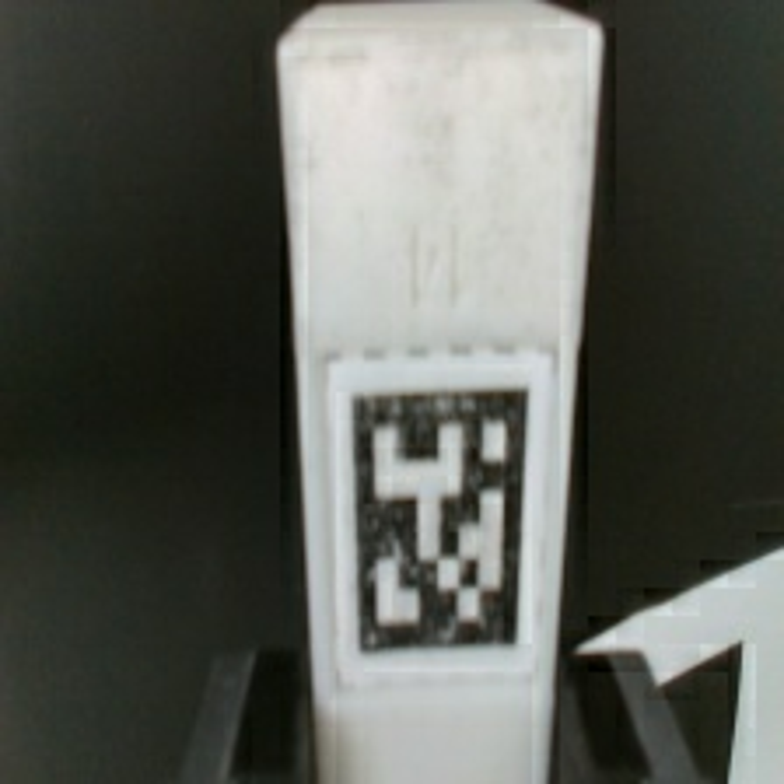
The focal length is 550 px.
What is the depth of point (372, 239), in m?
0.049
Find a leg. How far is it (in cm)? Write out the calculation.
Pixel: (439, 316)
Endpoints: (299, 392), (575, 392)
Apparent size = 575 - 299 = 276 px
Real size ≈ 2.7 cm
Depth = focal length * real size / apparent size = 550 * 2.7 / 276 = 5.4 cm
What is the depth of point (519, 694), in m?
0.061
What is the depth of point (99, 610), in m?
0.093
